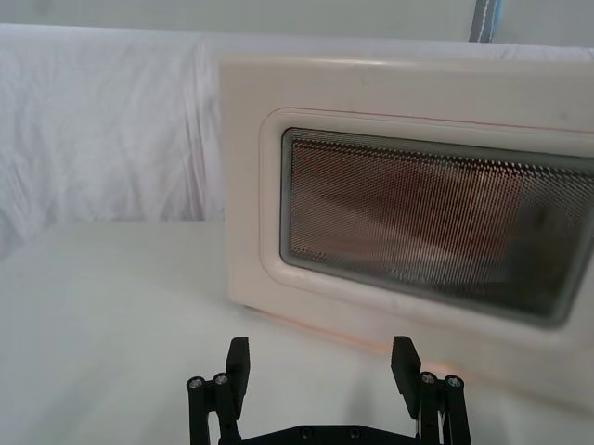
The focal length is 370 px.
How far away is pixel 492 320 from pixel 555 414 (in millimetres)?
84

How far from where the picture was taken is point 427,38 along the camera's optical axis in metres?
0.852

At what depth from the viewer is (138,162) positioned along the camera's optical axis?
26.11 inches

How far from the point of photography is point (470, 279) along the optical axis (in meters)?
0.298

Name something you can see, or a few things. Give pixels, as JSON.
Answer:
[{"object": "door", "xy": [408, 222]}]

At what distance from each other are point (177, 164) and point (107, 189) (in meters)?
0.140

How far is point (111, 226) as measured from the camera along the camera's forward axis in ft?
2.005

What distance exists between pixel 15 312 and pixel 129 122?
0.366 m

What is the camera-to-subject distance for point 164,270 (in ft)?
1.580

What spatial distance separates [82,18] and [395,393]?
90.1cm

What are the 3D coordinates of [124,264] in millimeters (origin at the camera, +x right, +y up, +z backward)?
(-235, -55, -492)

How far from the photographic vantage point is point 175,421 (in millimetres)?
276

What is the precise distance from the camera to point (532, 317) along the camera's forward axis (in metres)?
0.288

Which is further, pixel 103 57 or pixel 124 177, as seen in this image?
pixel 124 177

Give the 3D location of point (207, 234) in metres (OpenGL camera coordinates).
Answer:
(-0.148, -0.017, -0.591)

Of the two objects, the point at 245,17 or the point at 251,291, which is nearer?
the point at 251,291

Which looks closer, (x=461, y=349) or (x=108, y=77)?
(x=461, y=349)

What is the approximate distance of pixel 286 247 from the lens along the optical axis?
1.210ft
